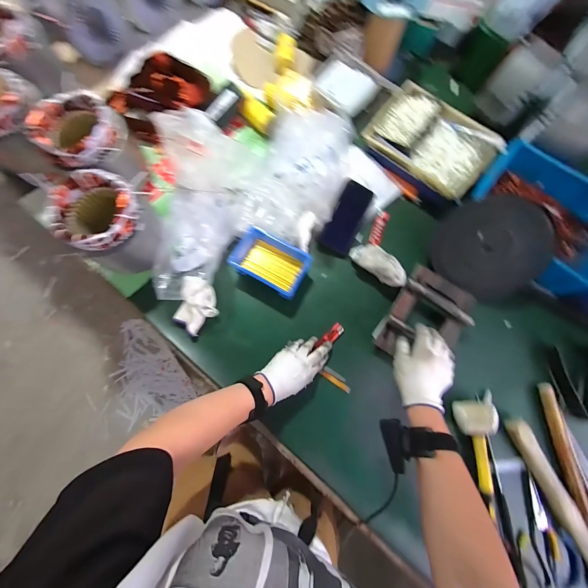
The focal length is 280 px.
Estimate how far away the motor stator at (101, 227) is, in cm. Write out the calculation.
Edges: (48, 189), (155, 258)
Actual span ≈ 23.9 cm
Apparent span = sqrt((155 - 48)^2 + (258 - 189)^2) = 127 px
Distance from the camera = focal length * actual span / apparent span = 280 * 23.9 / 127 = 52.7 cm
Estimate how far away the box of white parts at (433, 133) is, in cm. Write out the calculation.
Edges: (380, 106), (481, 174)
Actual span ≈ 26.9 cm
Apparent span = sqrt((481 - 380)^2 + (174 - 106)^2) = 122 px
Distance from the camera = focal length * actual span / apparent span = 280 * 26.9 / 122 = 61.7 cm
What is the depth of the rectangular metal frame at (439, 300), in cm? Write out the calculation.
Edges: (440, 275), (389, 354)
Actual span ≈ 19.2 cm
Apparent span = sqrt((440 - 389)^2 + (354 - 275)^2) = 94 px
Distance from the camera = focal length * actual span / apparent span = 280 * 19.2 / 94 = 57.2 cm
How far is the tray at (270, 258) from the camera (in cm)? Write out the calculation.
Edges: (237, 242), (303, 279)
Actual span ≈ 15.8 cm
Apparent span = sqrt((303 - 237)^2 + (279 - 242)^2) = 76 px
Distance from the camera = focal length * actual span / apparent span = 280 * 15.8 / 76 = 58.2 cm
